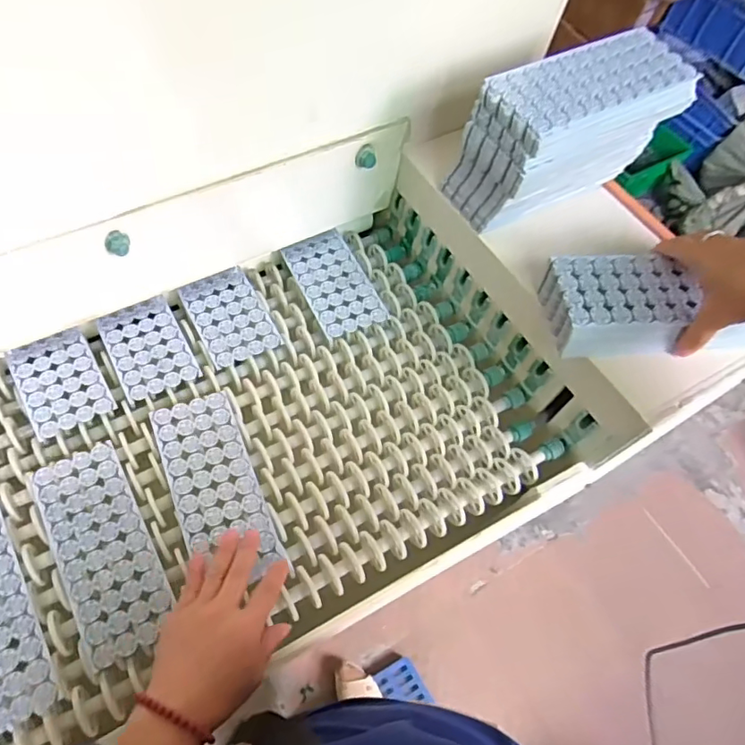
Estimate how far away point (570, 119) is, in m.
0.523
